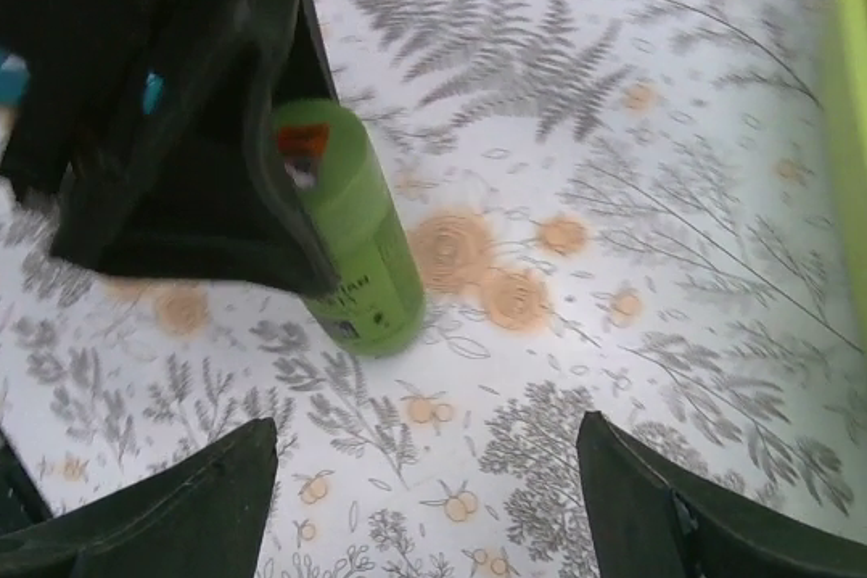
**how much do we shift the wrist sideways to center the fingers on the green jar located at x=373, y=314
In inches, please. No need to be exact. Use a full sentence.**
The horizontal offset in the image from the tool tip to the green jar located at x=373, y=314 is 1 in left.

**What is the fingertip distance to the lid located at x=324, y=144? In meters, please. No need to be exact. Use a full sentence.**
The Euclidean distance from the gripper fingertips to the lid located at x=324, y=144 is 0.10 m.

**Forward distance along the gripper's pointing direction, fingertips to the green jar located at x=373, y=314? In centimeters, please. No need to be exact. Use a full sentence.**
The forward offset of the green jar located at x=373, y=314 from the gripper's fingertips along the gripper's axis is 9 cm.

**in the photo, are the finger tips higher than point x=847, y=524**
Yes.

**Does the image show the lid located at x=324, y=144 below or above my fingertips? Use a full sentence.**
The lid located at x=324, y=144 appears above the fingertips in the image.

